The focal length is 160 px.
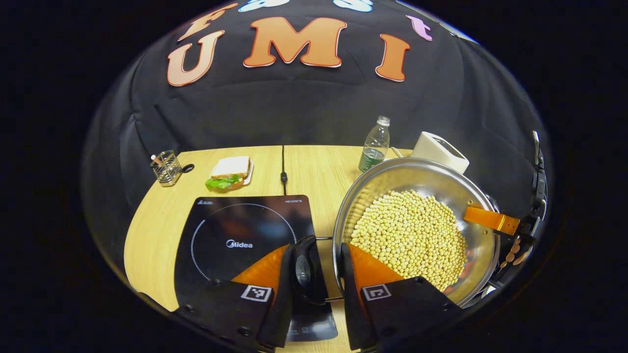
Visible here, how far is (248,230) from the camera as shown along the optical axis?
10.18 inches

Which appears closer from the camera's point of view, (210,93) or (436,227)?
(436,227)

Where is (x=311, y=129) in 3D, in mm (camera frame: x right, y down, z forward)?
(-3, -228, 634)

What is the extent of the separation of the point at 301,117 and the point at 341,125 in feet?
0.560

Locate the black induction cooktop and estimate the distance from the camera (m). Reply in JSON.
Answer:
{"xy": [235, 235], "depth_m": 0.245}

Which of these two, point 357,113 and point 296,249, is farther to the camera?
point 357,113

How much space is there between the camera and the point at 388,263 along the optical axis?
6.28 inches

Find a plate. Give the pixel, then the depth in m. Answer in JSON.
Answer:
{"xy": [249, 172], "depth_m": 0.460}

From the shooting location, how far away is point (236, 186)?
400 mm

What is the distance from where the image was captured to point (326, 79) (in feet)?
1.535

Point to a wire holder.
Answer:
(167, 167)

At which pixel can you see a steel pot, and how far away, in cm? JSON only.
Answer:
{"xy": [392, 179], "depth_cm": 22.6}

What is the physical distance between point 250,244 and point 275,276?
17.9 centimetres

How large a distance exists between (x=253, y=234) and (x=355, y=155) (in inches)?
19.82

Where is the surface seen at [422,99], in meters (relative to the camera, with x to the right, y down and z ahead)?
(0.515, -0.413, 0.512)

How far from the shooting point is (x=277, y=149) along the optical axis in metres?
0.614

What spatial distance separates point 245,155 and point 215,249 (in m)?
0.443

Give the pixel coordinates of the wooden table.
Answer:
(157, 216)

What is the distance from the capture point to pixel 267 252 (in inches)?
8.91

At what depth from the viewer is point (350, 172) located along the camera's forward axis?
1.670 feet

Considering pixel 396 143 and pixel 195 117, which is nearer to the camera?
pixel 195 117

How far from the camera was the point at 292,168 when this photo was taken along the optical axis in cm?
50.5
